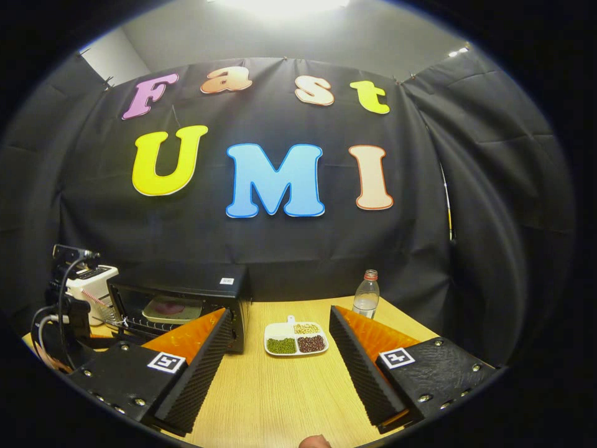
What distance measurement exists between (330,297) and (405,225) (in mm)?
424

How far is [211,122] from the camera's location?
1.888 feet

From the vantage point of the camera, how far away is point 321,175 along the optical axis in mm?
646

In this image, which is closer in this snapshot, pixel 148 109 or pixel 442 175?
pixel 148 109

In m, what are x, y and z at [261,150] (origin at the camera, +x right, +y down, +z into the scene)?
(-0.116, -0.274, 0.606)

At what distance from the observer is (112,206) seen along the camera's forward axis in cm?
49.9

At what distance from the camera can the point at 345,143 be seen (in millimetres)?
666

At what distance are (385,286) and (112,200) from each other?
1130 mm

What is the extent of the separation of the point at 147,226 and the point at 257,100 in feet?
2.17

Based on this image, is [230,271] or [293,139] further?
[293,139]

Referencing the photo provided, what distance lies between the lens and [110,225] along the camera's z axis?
50.2cm

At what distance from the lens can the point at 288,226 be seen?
0.63 meters

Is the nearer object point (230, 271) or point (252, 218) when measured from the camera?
point (230, 271)

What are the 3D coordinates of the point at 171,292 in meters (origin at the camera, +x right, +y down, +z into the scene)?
(-0.245, 0.154, 0.310)

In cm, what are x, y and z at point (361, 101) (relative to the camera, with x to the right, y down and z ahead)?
(29.8, -61.1, 69.5)

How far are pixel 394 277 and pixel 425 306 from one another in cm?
26.7

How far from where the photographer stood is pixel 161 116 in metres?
0.54

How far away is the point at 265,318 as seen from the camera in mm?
531

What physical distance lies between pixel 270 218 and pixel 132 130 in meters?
0.72

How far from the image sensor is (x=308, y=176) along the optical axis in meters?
0.63

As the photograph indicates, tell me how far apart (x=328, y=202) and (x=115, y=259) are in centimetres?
83.9
